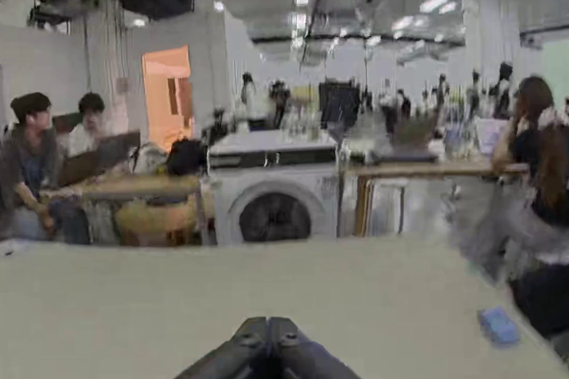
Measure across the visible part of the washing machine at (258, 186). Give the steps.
Actual span ≈ 57.4 cm
Opposite edges: (213, 189), (339, 182)
Span in the image = sqrt((339 - 213)^2 + (189 - 182)^2) = 126 px
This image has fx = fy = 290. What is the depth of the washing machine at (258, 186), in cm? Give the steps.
Distance = focal length * actual span / span in the image = 290 * 57.4 / 126 = 132.1 cm
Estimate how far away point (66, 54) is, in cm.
460.9
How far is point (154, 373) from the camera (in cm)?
49.6
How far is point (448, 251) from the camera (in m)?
0.842
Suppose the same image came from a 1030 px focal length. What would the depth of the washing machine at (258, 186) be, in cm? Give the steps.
Distance = focal length * actual span / span in the image = 1030 * 57.4 / 126 = 469.2 cm
